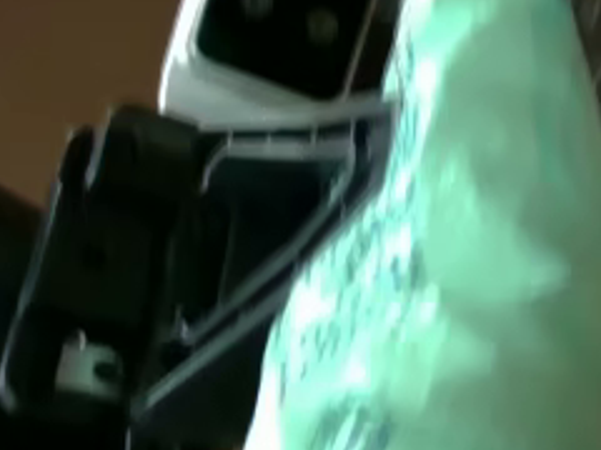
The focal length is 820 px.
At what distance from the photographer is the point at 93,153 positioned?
0.183 meters

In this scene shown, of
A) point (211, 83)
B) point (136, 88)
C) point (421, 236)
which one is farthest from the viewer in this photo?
point (136, 88)

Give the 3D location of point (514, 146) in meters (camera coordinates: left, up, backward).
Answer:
(-0.021, 0.008, -0.078)

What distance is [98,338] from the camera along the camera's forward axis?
0.172 metres

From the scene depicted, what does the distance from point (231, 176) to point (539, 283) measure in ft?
0.343

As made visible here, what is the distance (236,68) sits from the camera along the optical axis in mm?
203

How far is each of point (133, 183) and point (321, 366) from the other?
0.356 ft

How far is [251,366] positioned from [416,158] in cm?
7.4

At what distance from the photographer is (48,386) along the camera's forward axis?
0.560 feet

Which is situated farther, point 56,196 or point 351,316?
point 56,196

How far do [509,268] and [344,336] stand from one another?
0.056 ft

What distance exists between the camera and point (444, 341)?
6.9cm

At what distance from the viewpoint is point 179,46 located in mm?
204

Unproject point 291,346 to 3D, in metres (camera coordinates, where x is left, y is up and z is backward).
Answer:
(0.001, -0.013, -0.087)

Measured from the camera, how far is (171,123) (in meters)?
0.185

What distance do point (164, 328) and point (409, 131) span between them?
0.096 meters

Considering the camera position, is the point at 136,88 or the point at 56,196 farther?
the point at 136,88

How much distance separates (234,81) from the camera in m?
0.203

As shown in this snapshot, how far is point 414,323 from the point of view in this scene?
2.79 inches

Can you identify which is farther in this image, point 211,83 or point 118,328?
point 211,83

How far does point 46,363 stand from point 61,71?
683 millimetres

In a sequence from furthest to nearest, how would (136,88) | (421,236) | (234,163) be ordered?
(136,88), (234,163), (421,236)

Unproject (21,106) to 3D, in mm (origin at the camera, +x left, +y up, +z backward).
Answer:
(267, 115, -807)
